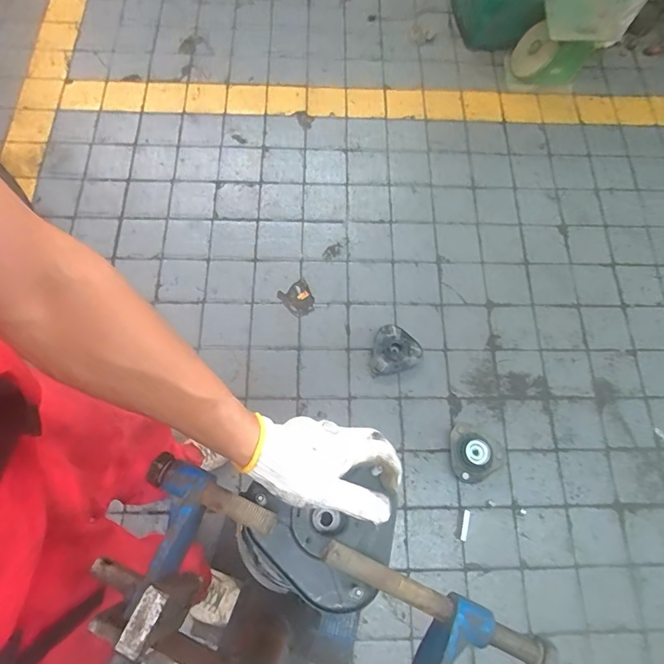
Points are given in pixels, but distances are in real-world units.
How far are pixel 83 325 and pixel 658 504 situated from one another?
1544mm

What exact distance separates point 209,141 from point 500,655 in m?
1.829

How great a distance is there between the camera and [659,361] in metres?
1.419

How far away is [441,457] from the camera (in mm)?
1284

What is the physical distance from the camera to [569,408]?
1354 mm

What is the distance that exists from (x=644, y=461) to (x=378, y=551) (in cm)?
122.2

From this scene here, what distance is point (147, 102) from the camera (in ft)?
5.529

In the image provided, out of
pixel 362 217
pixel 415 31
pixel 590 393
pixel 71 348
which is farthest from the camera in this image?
pixel 415 31

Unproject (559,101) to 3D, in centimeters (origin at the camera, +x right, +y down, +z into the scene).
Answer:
(88.0, -89.3, 173.8)

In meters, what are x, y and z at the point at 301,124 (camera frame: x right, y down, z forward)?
(-0.114, -0.778, 1.680)

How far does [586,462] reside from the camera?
130.9 cm

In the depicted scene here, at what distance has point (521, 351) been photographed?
140.8 cm

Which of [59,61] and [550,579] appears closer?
[550,579]

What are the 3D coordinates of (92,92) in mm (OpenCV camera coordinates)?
(-910, -910, 1703)

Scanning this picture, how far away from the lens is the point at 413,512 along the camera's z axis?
1231 mm

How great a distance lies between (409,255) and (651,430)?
2.975ft

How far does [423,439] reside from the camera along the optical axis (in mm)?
1307

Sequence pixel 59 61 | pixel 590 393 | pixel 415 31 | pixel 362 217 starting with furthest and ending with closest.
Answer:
pixel 415 31, pixel 59 61, pixel 362 217, pixel 590 393

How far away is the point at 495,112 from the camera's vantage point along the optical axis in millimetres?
1803

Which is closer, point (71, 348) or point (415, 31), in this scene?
point (71, 348)

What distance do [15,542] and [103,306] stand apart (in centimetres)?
22.7

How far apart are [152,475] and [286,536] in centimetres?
14.7

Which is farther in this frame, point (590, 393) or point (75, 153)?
point (75, 153)
